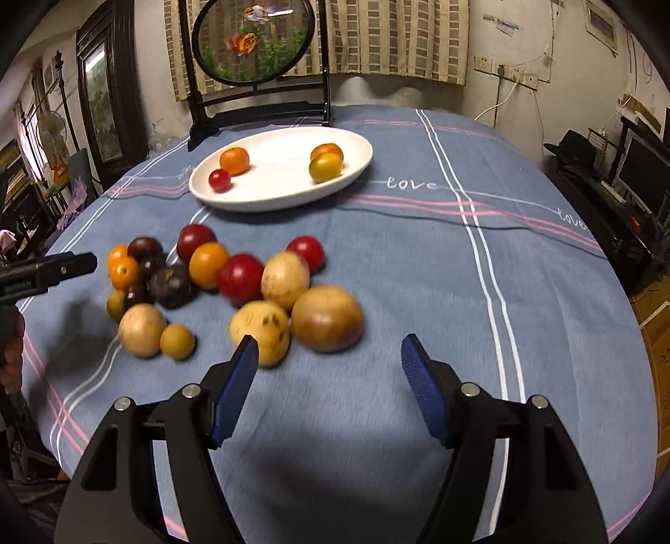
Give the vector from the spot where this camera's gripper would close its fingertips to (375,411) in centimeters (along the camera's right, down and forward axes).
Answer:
(2.4, 4.3, 0.2)

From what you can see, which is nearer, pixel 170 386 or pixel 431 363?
pixel 431 363

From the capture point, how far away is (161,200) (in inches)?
12.96

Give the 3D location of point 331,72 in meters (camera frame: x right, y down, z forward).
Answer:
(-0.001, -0.835, 0.830)

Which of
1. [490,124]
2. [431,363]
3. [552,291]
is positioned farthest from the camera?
[490,124]

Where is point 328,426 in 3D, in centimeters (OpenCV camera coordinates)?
(-0.2, 8.6, 12.7)

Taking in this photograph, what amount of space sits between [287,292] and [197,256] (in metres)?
0.086

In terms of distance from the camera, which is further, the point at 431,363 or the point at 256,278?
the point at 256,278

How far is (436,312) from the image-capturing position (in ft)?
0.574

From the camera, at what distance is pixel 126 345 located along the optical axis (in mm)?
143

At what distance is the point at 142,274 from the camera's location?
194 mm

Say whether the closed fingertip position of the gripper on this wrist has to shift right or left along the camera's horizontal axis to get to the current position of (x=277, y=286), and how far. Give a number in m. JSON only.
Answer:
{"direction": "left", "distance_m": 0.036}

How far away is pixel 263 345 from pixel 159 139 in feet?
5.786

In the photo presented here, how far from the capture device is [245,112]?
1.701 feet

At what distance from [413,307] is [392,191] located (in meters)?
0.166

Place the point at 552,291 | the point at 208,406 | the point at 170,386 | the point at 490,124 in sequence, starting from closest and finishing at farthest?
the point at 208,406, the point at 170,386, the point at 552,291, the point at 490,124

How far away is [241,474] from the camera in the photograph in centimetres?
10.4

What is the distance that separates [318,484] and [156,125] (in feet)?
6.207

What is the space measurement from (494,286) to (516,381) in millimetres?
86

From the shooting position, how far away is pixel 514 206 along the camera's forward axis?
0.253 metres

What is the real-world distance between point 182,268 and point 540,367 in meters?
0.293

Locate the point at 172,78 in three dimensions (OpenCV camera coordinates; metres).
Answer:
(-0.861, -1.052, 0.884)

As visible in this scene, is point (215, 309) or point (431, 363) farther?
point (215, 309)

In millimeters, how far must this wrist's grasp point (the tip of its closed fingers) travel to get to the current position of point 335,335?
16

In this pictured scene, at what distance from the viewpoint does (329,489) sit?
9.9 centimetres

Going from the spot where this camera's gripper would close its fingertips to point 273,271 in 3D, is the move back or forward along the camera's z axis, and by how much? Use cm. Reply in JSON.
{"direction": "forward", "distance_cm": 3.6}

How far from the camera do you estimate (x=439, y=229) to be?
0.236 meters
